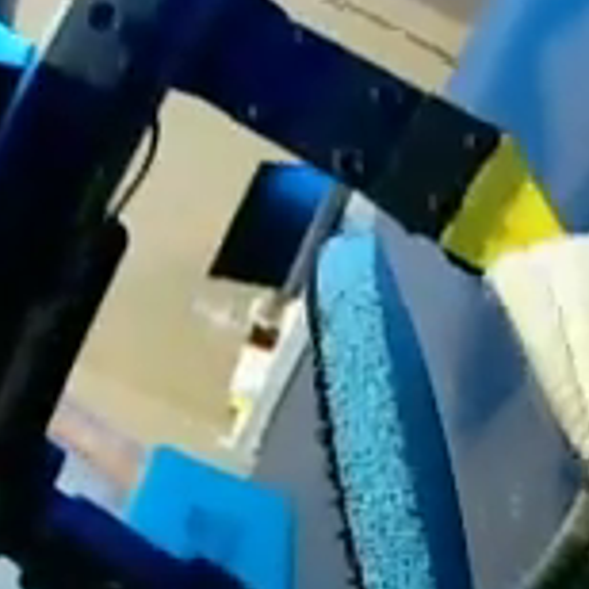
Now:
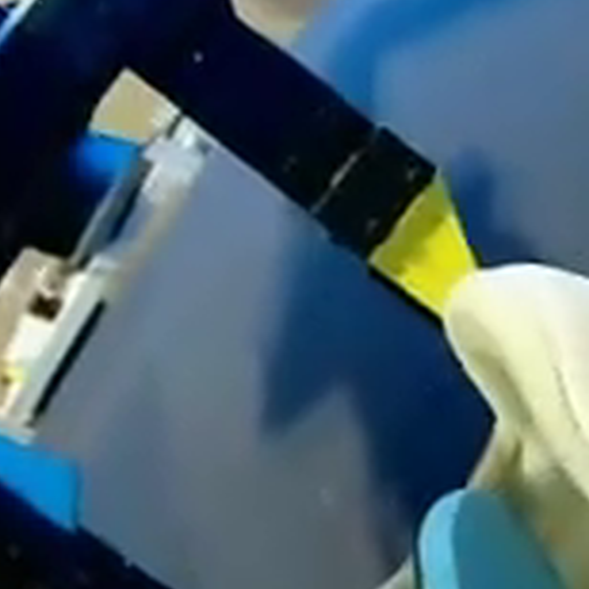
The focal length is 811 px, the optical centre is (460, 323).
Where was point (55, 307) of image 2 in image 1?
[273, 336]
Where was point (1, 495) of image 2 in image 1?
[114, 529]
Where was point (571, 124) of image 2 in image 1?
out of view
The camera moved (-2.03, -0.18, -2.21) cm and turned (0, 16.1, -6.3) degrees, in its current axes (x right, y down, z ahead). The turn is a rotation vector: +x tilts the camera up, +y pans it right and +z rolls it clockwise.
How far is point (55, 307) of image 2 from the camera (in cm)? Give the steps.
In image 1: (273, 336)
Lens distortion: too large to triangulate
Depth by eye ≈ 169.1 cm
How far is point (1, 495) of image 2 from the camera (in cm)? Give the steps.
In image 1: (114, 529)
Lens distortion: too large to triangulate
Depth by eye ≈ 14.8 cm
